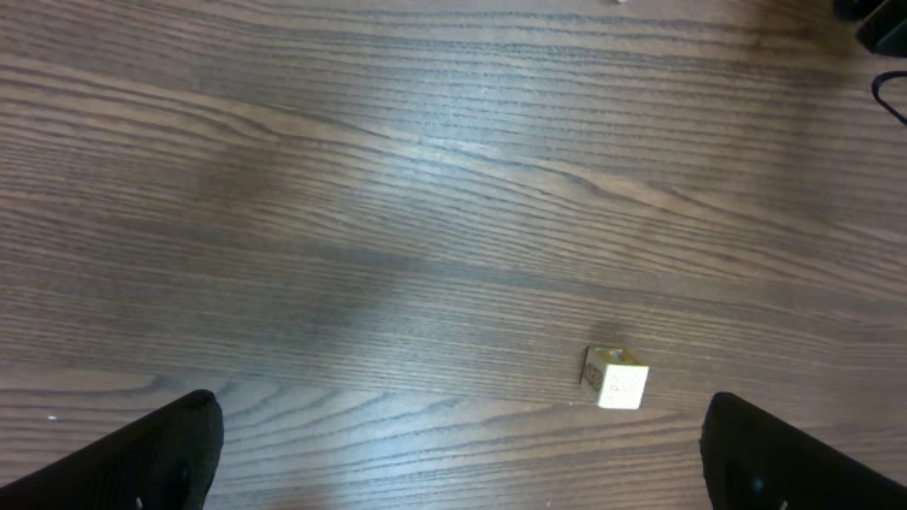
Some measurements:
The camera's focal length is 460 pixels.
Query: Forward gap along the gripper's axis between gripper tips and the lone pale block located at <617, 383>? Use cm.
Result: 15.9 centimeters
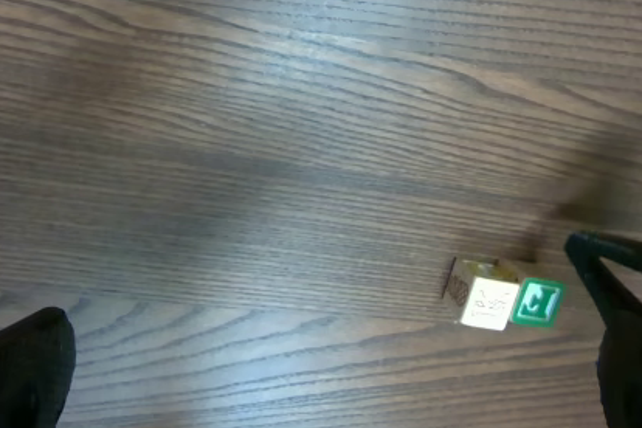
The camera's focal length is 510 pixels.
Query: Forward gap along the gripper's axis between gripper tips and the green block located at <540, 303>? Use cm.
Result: 16.3 centimeters
